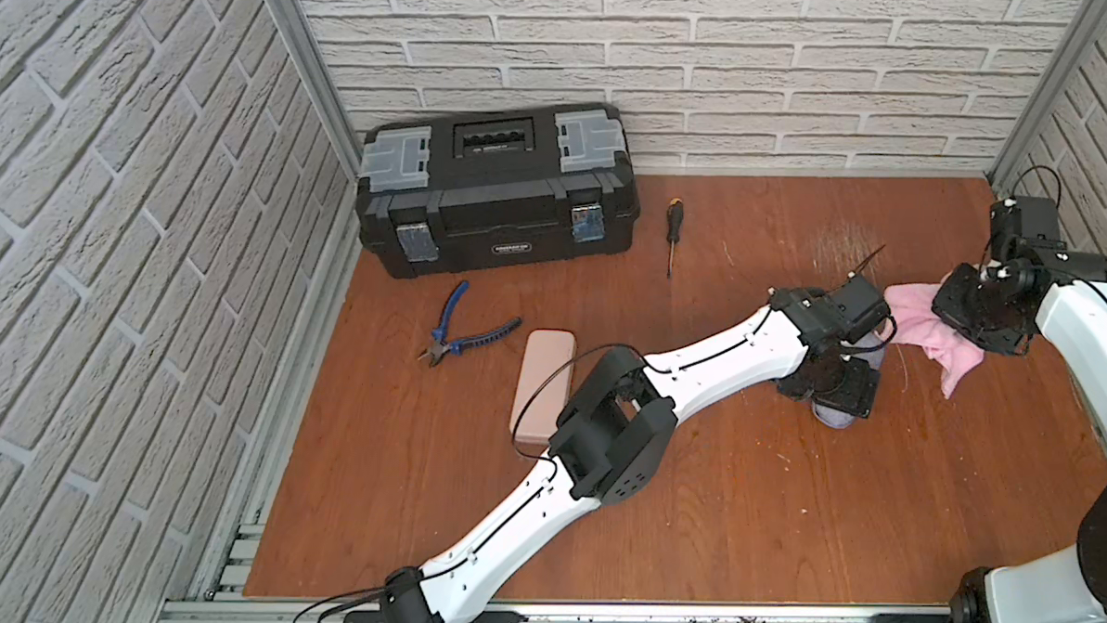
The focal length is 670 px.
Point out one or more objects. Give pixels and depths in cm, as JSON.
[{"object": "black handled screwdriver", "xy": [673, 220], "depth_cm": 114.2}, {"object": "blue handled pliers", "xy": [441, 345], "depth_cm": 98.4}, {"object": "black plastic toolbox", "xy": [551, 184], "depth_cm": 97.4}]
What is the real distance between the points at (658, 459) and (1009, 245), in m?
0.411
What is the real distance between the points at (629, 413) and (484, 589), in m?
0.220
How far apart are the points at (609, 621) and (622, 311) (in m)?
0.428
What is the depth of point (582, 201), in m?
1.000
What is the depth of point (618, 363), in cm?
61.5
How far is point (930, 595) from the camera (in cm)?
79.9
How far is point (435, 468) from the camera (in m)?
0.891
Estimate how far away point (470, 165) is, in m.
1.001
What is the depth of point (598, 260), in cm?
109.9
